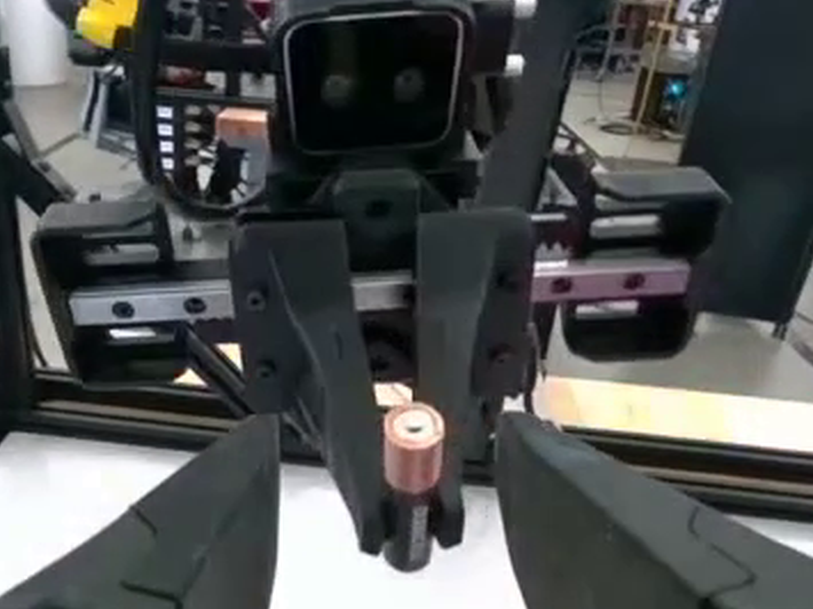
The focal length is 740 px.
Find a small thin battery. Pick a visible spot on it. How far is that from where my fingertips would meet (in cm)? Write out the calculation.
Where the fingertips would meet: at (389, 453), depth ≈ 10.9 cm
Small thin battery: at (415, 422), depth ≈ 14.2 cm
Forward = object depth - fingertip depth = 14.2 - 10.9 = 3.3 cm
Right of the fingertips ≈ 0.8 cm
Down from the fingertips ≈ 0.0 cm
Straight-line distance = √(forward² + right² + down²) = √(3.3² + 0.8² + 0.0²) = 3.4 cm
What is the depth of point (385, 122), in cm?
19.8
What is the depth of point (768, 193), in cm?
272.6
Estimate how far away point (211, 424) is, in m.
0.613
